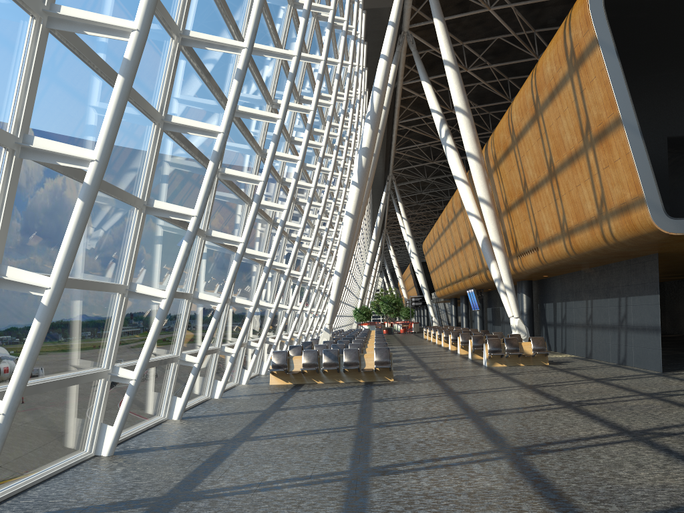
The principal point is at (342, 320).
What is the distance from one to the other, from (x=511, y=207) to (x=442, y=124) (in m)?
6.88

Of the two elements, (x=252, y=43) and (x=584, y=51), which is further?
(x=584, y=51)

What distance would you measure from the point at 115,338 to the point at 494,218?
17132mm

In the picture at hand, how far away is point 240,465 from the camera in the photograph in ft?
22.6

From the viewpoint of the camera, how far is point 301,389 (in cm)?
1427

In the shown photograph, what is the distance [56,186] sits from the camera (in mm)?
5730

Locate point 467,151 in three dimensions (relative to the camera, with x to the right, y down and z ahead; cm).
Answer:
(458, -616, 2153)

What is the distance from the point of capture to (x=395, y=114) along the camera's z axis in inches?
1482

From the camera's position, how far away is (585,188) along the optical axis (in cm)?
1391

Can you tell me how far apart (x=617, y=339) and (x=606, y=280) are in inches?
76.1

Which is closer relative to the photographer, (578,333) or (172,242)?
(172,242)

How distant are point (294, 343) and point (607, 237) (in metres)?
13.3

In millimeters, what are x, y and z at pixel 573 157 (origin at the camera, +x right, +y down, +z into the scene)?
(5536, -3886, 14085)

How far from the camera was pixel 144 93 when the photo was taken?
712 cm

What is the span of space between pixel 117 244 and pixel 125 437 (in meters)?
3.06

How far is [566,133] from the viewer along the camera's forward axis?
46.1 ft

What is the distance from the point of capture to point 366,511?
200 inches

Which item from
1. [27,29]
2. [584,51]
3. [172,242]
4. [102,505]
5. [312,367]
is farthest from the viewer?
[312,367]

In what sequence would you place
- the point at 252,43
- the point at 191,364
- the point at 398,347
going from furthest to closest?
the point at 398,347 > the point at 191,364 > the point at 252,43

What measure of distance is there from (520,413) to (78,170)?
7.40m

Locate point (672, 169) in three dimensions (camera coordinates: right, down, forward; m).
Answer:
(10.74, -4.89, 19.15)

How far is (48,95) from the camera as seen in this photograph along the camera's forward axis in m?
5.31

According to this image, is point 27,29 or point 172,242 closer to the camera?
point 27,29
